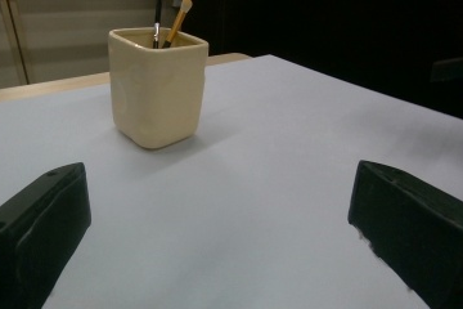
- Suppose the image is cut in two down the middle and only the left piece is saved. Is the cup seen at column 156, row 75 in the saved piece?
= yes
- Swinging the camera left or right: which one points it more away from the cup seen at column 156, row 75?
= right
